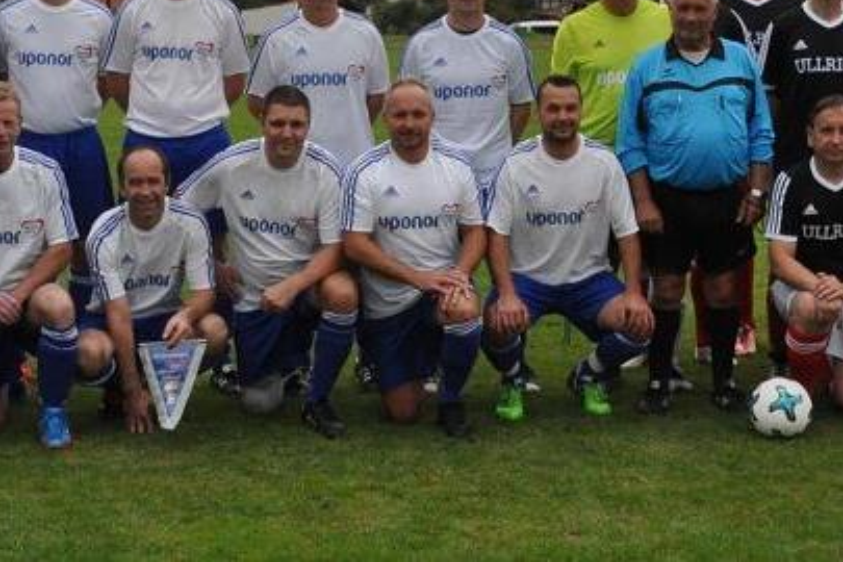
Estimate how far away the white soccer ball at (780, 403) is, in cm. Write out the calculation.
Edges: (748, 407), (813, 407)
Real span ≈ 24.5 cm
Span in pixels = 813 − 748 = 65 px
Focal length ≈ 1480 px
Depth = focal length × real span / span in pixels = 1480 × 24.5 / 65 = 557.8 cm
